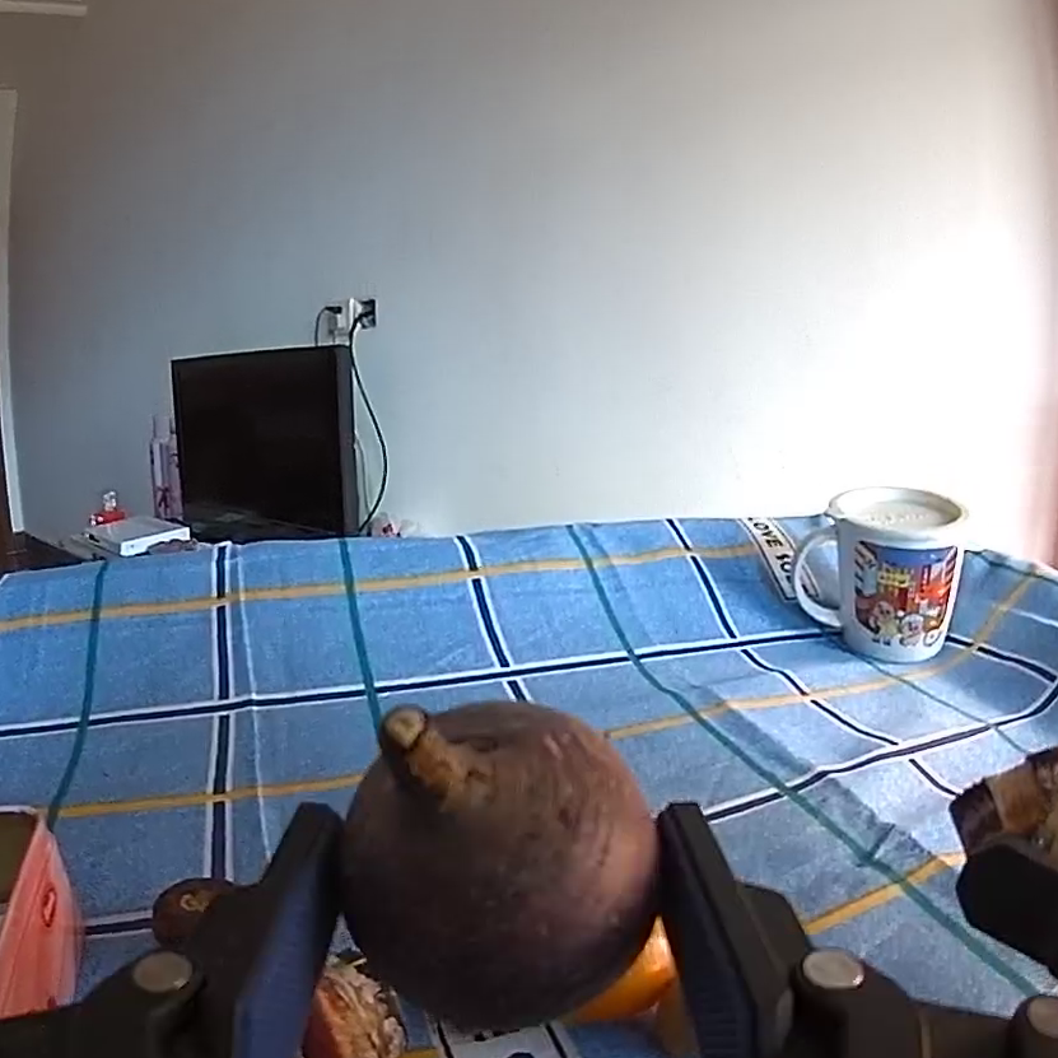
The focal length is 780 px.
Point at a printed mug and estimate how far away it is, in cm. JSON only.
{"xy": [898, 537], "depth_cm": 42.7}
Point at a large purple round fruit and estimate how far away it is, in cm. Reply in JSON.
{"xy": [502, 853], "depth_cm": 9.4}
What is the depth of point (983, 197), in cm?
86.9
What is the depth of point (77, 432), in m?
3.037
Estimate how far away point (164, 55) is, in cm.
204.2
